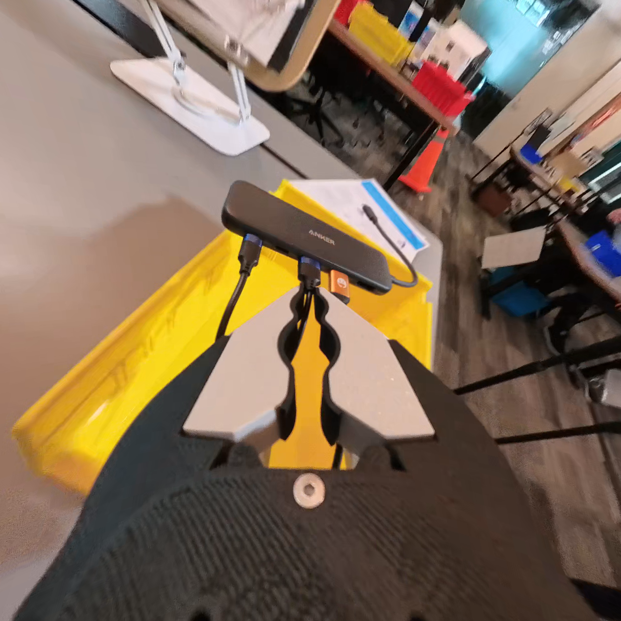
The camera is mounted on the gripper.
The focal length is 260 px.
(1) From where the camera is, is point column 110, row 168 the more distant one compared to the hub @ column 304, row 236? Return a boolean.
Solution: true
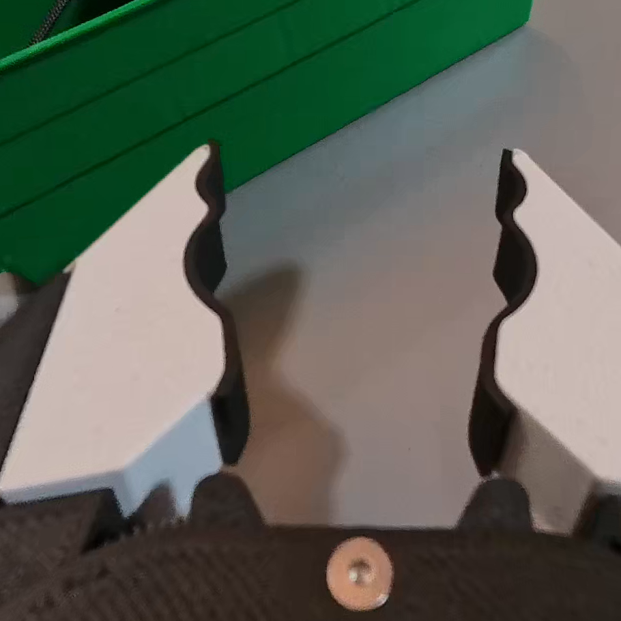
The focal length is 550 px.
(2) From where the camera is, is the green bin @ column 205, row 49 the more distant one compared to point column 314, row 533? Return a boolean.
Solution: true
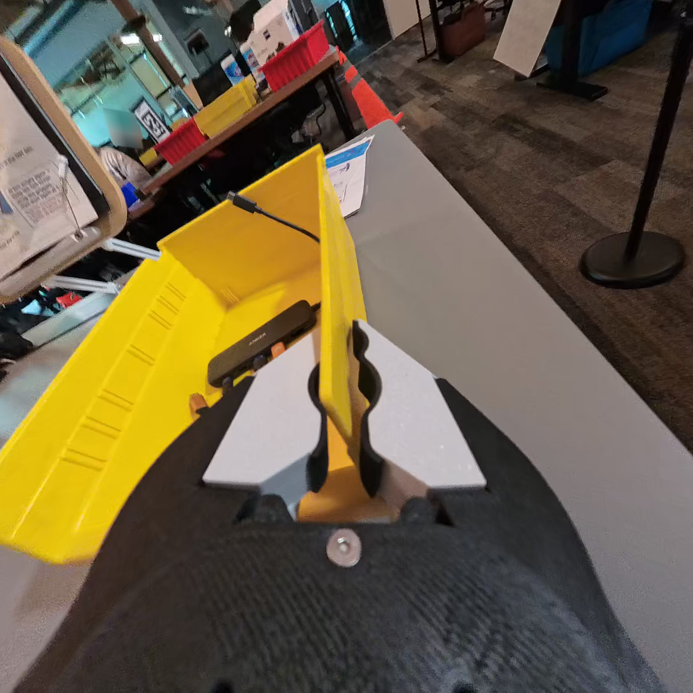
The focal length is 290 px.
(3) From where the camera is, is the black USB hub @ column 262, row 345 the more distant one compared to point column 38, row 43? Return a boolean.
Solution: false
